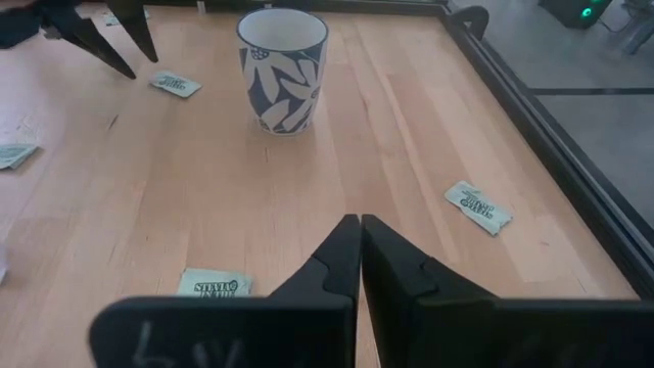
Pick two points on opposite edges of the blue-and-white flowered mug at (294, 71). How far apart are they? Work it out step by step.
Real size ≈ 7.5 cm
Edge pixels: (243, 71), (322, 71)
Size in the image = 322 - 243 = 79 px
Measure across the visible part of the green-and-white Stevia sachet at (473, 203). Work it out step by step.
Real size ≈ 6.1 cm
Edge pixels: (452, 187), (503, 226)
Size in the image = sqrt((503 - 452)^2 + (226 - 187)^2) = 64 px
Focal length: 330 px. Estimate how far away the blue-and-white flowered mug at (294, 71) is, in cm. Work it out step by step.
Distance from the camera = focal length * real size / size in the image = 330 * 7.5 / 79 = 31.3 cm
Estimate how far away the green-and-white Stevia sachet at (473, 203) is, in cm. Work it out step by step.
Distance from the camera = focal length * real size / size in the image = 330 * 6.1 / 64 = 31.5 cm
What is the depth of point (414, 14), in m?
0.61
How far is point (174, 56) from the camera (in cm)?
45.1
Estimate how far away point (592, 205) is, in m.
0.33
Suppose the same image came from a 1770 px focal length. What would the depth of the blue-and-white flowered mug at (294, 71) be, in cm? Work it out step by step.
Distance from the camera = focal length * real size / size in the image = 1770 * 7.5 / 79 = 168.0 cm
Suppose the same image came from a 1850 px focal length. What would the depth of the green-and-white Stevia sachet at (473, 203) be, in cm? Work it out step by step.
Distance from the camera = focal length * real size / size in the image = 1850 * 6.1 / 64 = 176.3 cm
